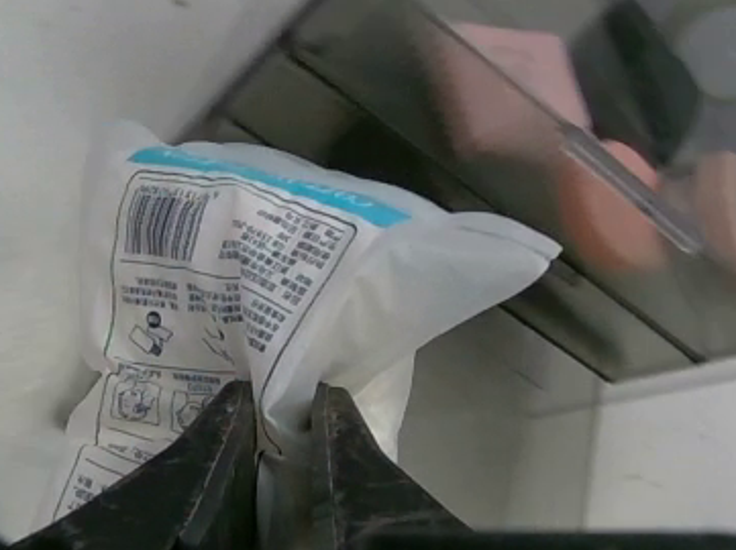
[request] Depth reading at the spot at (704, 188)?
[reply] That's 33.5 centimeters.
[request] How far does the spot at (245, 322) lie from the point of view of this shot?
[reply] Its depth is about 13.5 centimeters.
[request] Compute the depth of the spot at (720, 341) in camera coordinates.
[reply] About 35.2 centimeters.
